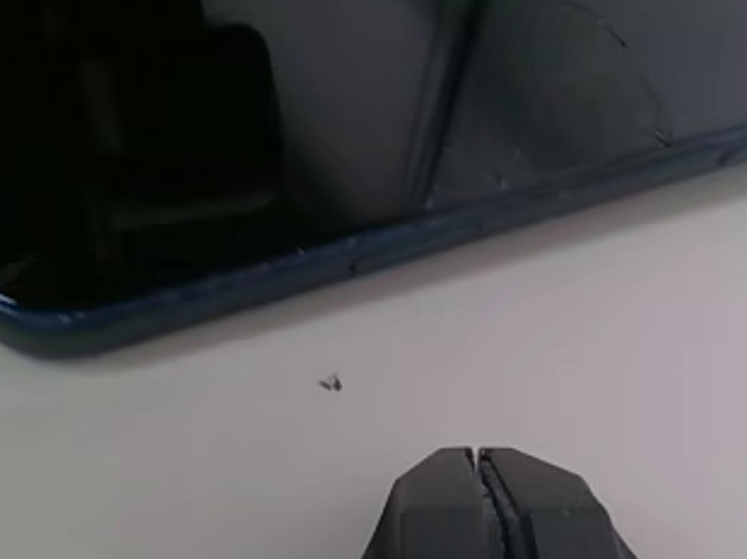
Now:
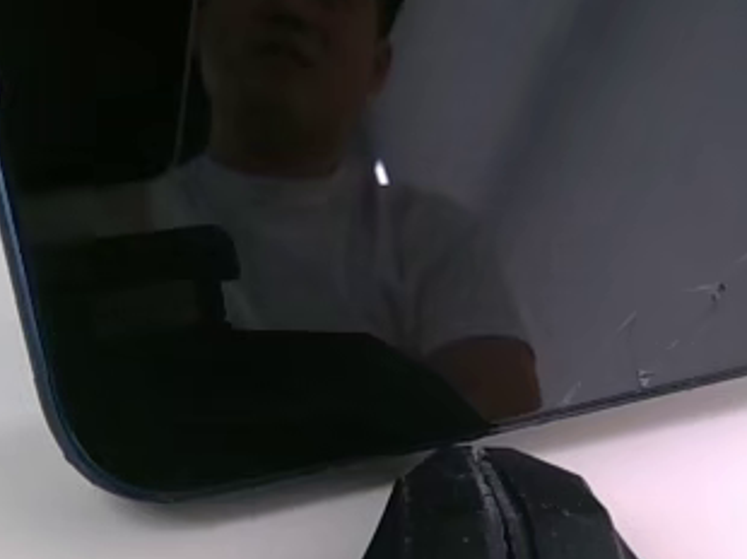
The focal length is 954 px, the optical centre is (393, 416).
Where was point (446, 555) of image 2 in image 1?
on the gripper
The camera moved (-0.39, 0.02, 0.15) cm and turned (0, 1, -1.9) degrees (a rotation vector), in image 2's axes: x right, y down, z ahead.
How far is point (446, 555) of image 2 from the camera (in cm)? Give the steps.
In image 1: it moves with the camera, so can't triangulate
Estimated depth ~ 7.2 cm
